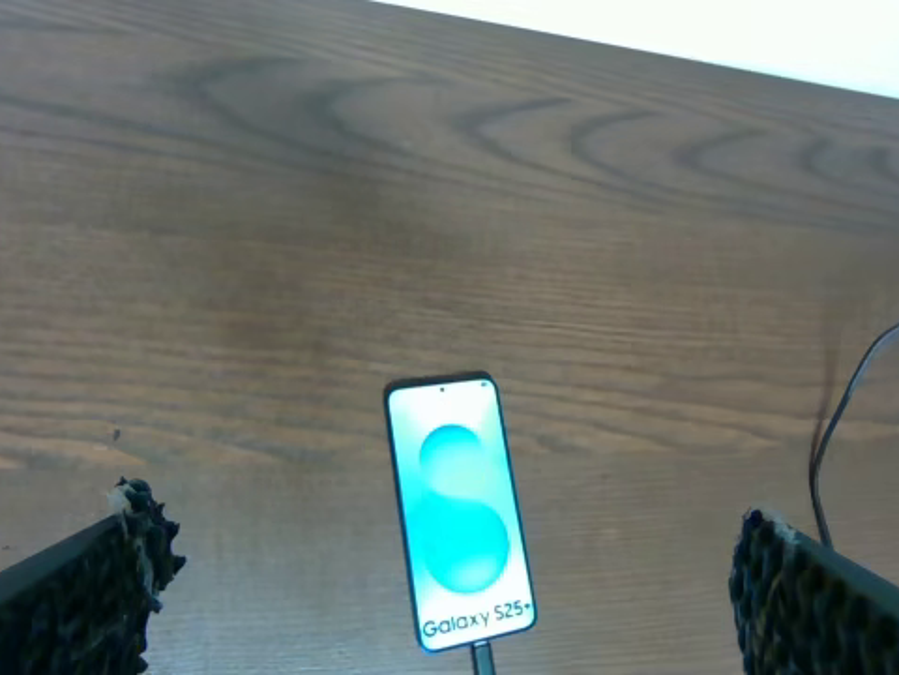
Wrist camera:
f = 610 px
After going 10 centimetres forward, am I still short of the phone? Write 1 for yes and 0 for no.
1

